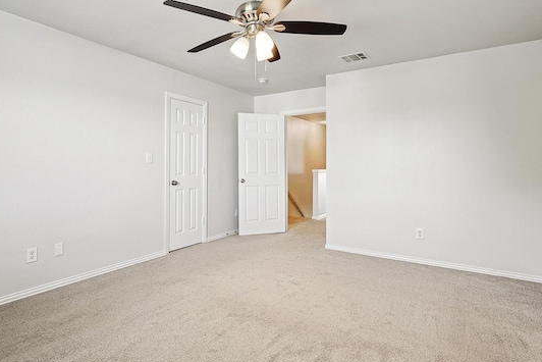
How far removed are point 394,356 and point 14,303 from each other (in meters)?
2.93

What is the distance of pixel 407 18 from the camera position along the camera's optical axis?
2579 millimetres

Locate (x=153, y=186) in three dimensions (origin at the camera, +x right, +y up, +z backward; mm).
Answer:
(-1477, -59, -3761)

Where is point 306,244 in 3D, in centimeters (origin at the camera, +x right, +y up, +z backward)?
(51, -91, -447)

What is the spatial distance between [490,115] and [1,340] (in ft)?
15.2

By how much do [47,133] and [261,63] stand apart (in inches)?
95.9

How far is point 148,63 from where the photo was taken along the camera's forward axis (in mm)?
3628

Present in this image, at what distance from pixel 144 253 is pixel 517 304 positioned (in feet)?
12.3

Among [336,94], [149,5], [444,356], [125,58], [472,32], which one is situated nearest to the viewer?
[444,356]

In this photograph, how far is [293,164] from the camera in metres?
7.00

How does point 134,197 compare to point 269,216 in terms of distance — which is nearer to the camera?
point 134,197

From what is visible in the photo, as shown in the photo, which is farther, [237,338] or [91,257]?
[91,257]

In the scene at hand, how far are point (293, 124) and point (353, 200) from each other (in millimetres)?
3372

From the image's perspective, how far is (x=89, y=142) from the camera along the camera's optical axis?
3.06 metres

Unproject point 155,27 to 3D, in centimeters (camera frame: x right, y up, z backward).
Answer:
(-107, 142, -270)

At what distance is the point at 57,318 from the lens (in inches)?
89.6

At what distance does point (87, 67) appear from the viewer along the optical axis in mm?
3015

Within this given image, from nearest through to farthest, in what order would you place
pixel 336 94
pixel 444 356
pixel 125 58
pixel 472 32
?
pixel 444 356 → pixel 472 32 → pixel 125 58 → pixel 336 94

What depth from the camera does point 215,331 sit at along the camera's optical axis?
6.93 ft

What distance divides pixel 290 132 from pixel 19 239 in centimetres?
529

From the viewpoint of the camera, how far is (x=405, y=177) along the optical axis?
12.2 feet

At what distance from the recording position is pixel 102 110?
10.4 feet

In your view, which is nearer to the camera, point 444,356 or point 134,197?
point 444,356
